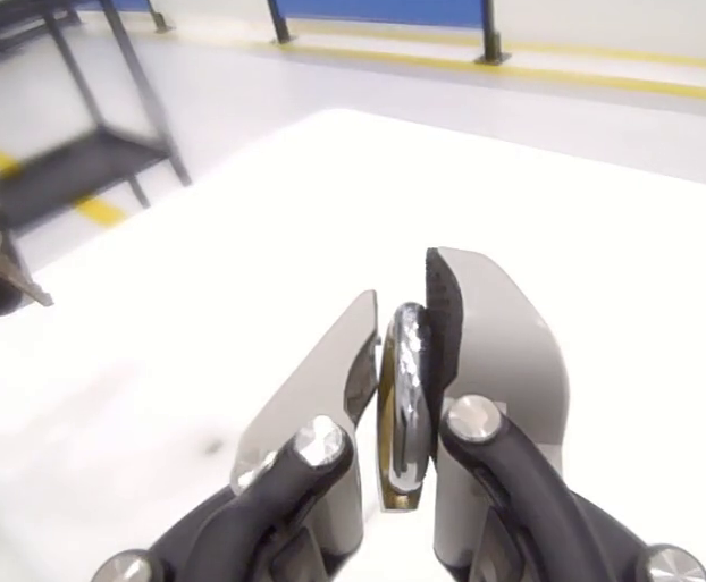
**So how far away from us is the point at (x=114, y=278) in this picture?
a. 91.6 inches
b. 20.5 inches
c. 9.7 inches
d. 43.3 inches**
b

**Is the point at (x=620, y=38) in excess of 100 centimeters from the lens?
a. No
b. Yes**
b

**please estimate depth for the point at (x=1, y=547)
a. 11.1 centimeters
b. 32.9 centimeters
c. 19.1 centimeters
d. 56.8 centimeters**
b

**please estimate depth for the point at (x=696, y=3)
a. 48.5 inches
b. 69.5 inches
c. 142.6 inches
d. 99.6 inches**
b

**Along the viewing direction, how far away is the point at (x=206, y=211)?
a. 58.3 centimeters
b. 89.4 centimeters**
a

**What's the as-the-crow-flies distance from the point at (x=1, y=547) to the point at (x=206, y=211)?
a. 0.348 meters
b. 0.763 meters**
a

